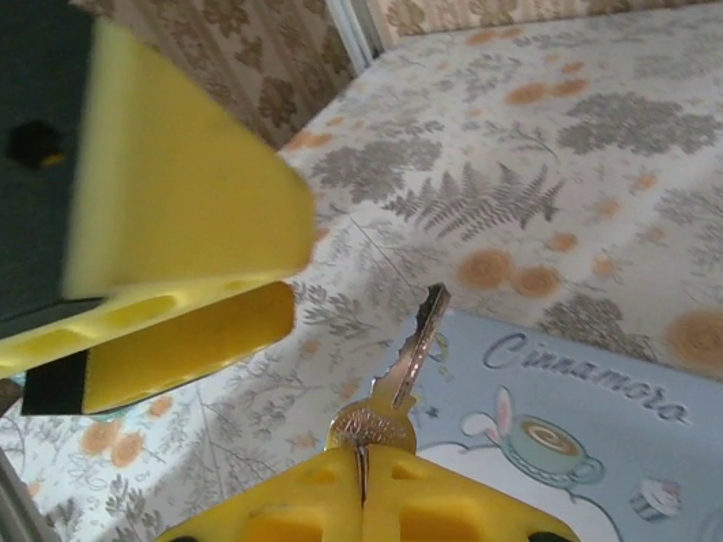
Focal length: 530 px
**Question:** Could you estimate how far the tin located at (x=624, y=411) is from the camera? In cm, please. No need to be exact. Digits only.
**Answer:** 20

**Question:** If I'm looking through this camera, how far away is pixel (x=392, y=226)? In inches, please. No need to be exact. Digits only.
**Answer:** 18

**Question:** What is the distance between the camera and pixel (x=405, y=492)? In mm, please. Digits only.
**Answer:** 73

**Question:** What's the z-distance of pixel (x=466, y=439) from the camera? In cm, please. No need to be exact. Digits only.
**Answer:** 22

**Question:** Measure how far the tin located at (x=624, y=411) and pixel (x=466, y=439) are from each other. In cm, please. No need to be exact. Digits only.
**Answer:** 6

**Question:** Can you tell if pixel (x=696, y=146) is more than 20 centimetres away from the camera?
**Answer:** yes

